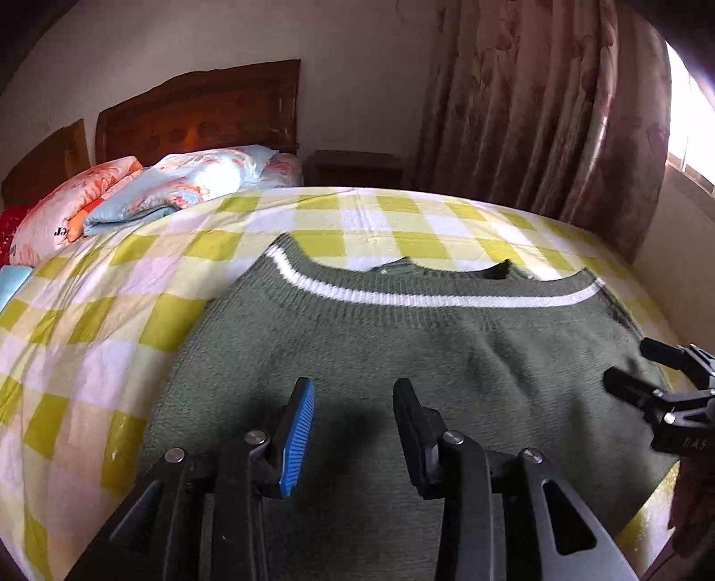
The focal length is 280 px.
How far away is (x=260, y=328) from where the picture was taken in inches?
6.13

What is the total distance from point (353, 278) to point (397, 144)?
162.3 centimetres

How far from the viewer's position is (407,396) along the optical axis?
0.10 metres

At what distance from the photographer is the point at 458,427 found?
0.12 m

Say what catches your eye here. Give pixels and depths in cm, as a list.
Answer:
- dark green knitted sweater (402, 349): 16.0 cm
- bedside cabinet (358, 168): 129.5 cm
- wooden headboard (201, 116): 112.1 cm

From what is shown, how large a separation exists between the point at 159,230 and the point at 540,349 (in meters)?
0.41

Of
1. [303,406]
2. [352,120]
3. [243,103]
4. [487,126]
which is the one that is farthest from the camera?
[352,120]

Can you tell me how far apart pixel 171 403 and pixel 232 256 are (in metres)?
0.18

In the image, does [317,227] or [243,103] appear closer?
[317,227]

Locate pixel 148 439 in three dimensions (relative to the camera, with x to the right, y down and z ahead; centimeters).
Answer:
(-9.1, 5.7, 8.8)

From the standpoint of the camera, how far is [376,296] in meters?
0.19

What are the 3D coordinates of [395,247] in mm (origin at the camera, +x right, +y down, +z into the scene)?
(45, -67, 280)

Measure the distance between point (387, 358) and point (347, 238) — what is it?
0.558ft

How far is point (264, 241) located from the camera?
10.80 inches

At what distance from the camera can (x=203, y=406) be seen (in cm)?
11.0

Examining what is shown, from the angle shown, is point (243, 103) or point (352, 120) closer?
point (243, 103)

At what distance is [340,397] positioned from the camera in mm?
133

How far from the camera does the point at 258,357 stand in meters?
0.14
